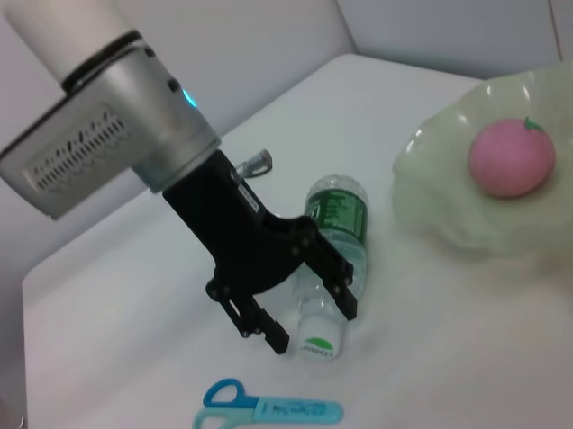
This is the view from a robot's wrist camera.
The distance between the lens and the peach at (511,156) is 0.422 m.
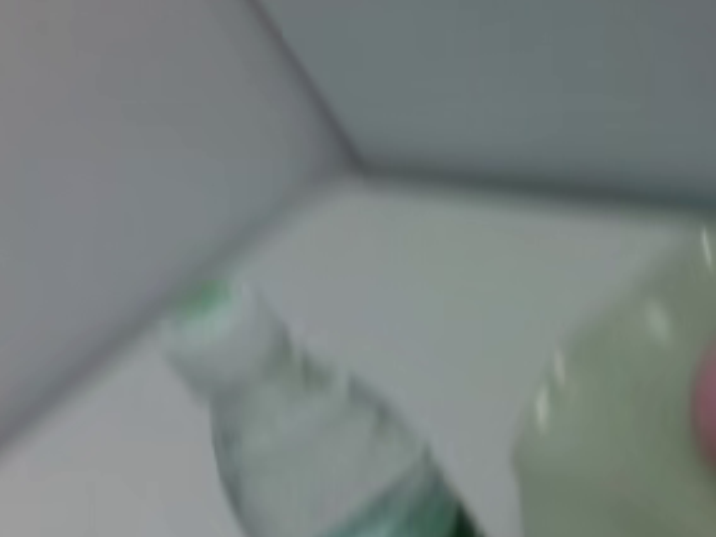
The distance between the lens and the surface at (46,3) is 0.856 m.
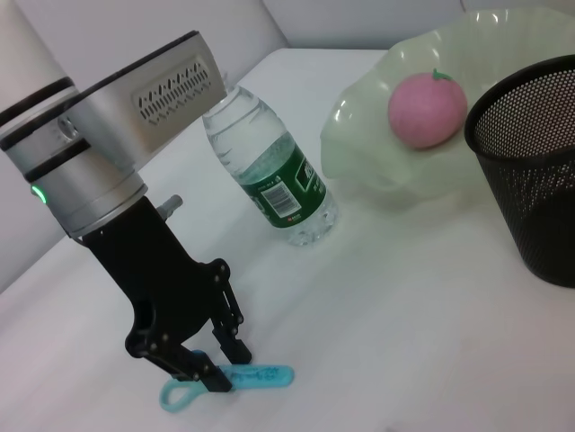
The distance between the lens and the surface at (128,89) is 0.281 m.
